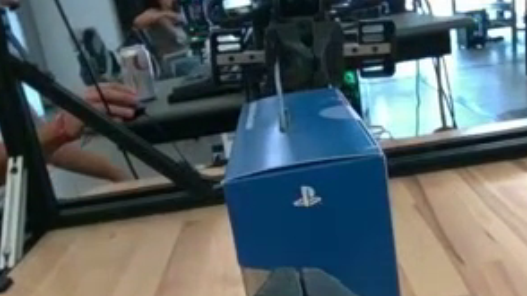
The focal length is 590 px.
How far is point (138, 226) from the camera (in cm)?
73.9
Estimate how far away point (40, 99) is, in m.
0.80
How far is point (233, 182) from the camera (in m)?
0.23
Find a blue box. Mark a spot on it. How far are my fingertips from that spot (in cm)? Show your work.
Where the fingertips would meet: at (304, 290), depth ≈ 10.9 cm
Blue box: at (307, 174), depth ≈ 23.0 cm
Ahead = object depth - fingertip depth = 23.0 - 10.9 = 12.1 cm
Right of the fingertips ≈ 1.3 cm
Down from the fingertips ≈ -2.5 cm
Straight-line distance = sqrt(ahead^2 + right^2 + down^2) = sqrt(12.1^2 + 1.3^2 + (-2.5)^2) = 12.4 cm
